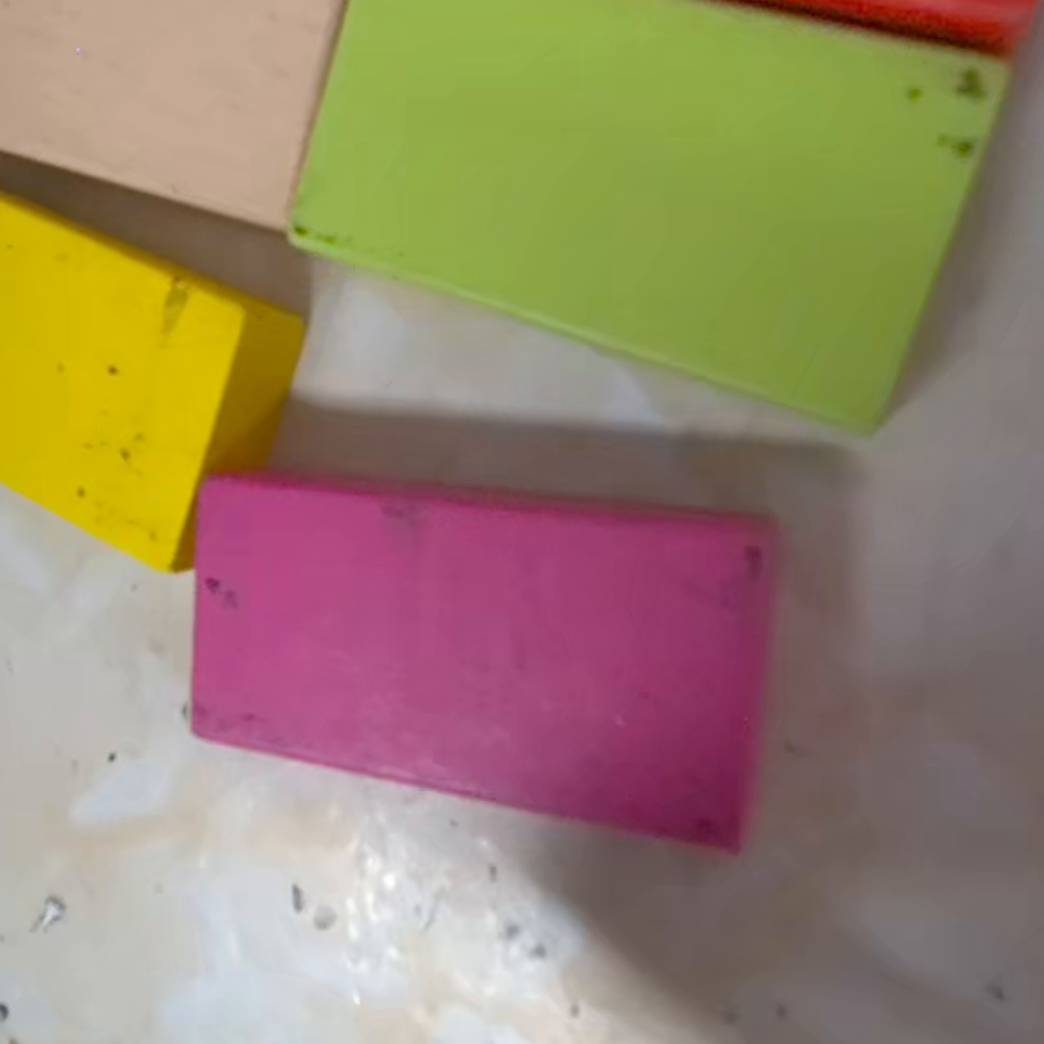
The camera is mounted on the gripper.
Would lifting the yellow block located at 46,350 straight up in the picture leave it on the right side of the image? Answer: No.
Copying the photo's arrangement of the magenta block located at 500,647 and the yellow block located at 46,350 onto a shelf, which side would the yellow block located at 46,350 occupy, left or right? Answer: Left.
